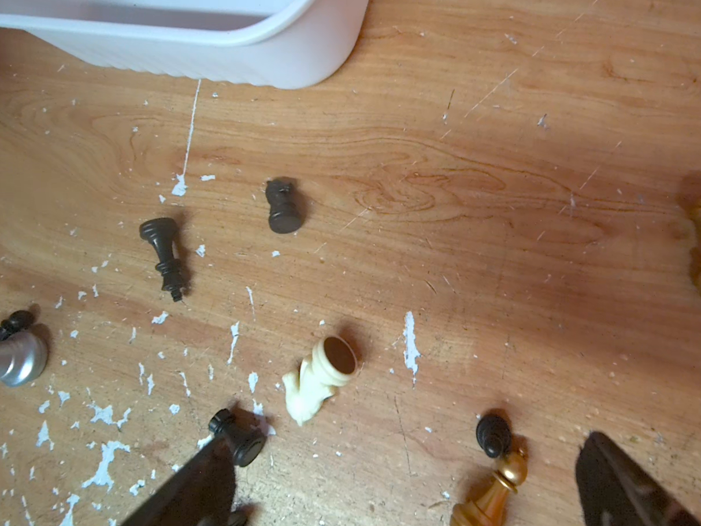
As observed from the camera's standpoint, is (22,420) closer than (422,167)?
No

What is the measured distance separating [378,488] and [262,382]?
80 millimetres

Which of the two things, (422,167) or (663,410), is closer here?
(663,410)

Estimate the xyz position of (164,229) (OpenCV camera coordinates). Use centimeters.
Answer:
(-10.8, -2.0, 25.1)

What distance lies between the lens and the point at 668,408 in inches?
6.15

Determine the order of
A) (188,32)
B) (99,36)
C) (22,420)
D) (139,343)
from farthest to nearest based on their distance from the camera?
1. (22,420)
2. (139,343)
3. (99,36)
4. (188,32)

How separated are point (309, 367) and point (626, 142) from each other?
0.624 feet

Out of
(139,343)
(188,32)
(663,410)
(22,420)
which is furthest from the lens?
(22,420)

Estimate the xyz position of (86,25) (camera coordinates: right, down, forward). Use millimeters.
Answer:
(-134, -115, 216)

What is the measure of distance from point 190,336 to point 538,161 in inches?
8.58

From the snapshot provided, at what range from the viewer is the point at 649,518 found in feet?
0.218

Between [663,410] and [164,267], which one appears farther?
[164,267]

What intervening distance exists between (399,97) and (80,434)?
0.880 ft

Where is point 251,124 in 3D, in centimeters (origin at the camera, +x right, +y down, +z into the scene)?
(-6.1, -8.3, 25.5)

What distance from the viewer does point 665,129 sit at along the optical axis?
0.167 meters

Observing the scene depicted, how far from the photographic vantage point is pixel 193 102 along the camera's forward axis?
0.274 m

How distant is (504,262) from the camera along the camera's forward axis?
0.189 metres

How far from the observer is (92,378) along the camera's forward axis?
271mm

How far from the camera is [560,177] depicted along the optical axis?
0.183m

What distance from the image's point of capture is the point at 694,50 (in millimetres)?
165

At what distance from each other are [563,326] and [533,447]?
0.054 m

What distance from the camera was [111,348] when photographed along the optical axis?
0.885 feet

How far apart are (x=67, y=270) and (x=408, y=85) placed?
251 millimetres
